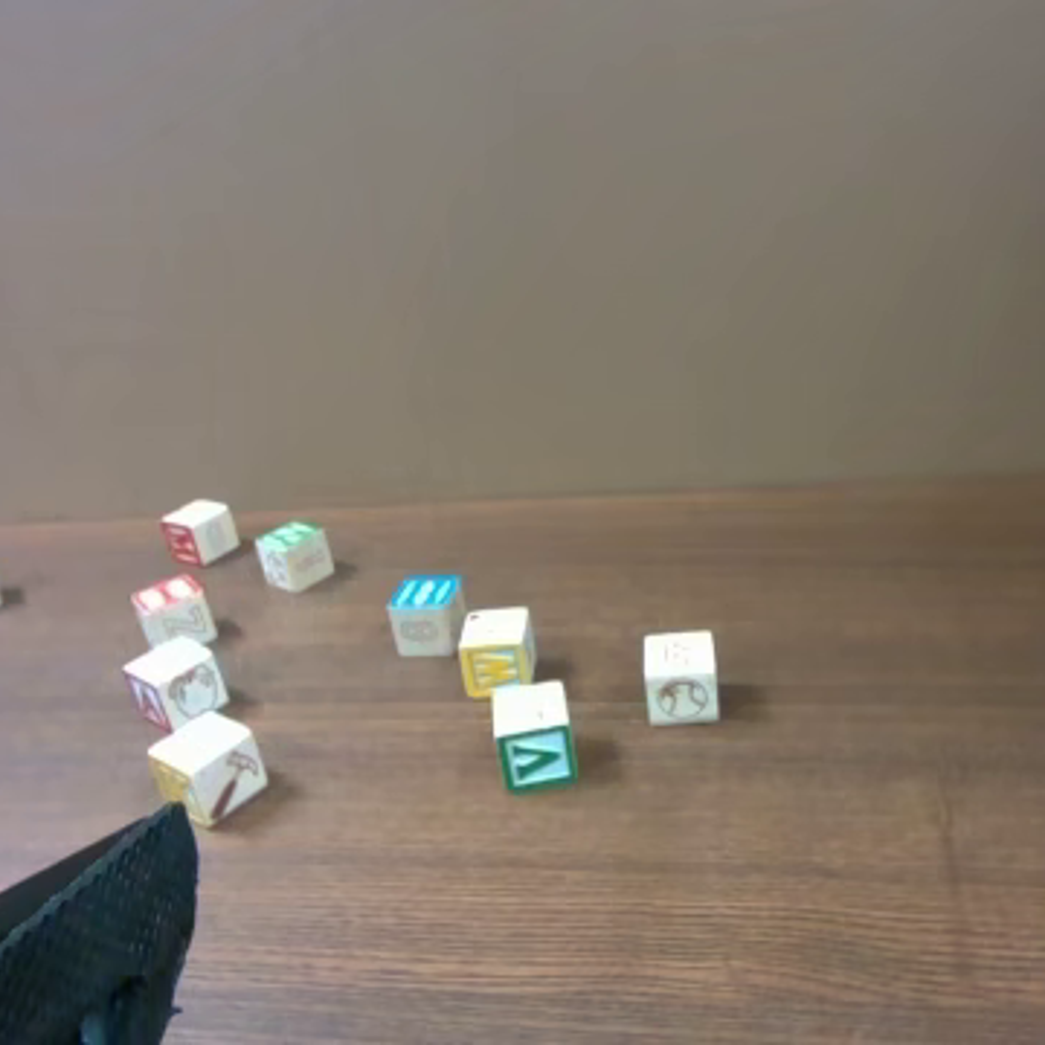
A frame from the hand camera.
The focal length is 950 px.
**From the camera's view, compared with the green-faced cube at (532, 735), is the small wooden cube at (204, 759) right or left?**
left

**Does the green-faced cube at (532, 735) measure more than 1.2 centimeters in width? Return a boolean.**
true

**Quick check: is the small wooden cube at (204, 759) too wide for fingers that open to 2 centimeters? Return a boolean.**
true

